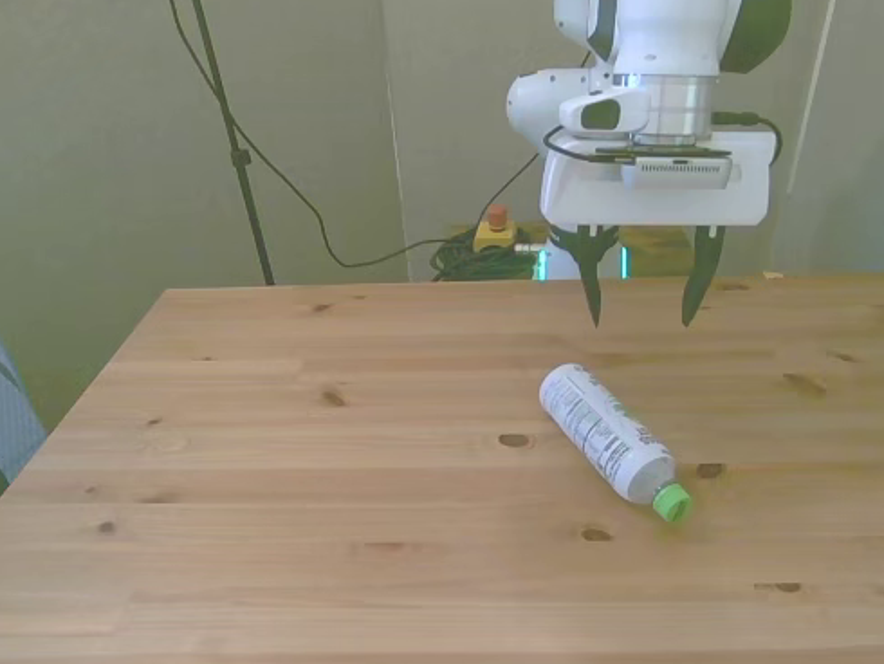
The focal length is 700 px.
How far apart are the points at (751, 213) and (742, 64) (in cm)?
14.5
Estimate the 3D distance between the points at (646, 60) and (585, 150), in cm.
8.4
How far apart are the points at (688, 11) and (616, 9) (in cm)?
7.9
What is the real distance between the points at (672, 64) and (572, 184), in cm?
12.4
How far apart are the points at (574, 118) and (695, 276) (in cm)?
19.0
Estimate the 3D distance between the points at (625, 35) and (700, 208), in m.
0.161
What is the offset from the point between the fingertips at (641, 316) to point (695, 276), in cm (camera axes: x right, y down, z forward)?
4.5, -3.6, -2.5
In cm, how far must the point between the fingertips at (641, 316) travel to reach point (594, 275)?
6.8
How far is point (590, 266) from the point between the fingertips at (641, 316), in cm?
7.7
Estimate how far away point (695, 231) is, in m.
0.645
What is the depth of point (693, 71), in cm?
56.0
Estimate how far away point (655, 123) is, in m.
0.575
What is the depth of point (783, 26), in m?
0.637
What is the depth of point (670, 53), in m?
0.557
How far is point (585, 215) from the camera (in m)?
0.626
